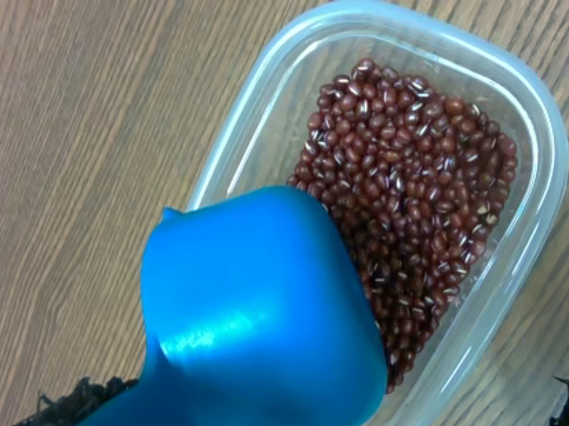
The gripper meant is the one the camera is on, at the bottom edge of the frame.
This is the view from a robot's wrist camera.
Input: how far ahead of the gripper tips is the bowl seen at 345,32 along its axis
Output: 0.101 m
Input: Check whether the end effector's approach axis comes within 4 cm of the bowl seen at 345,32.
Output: nope
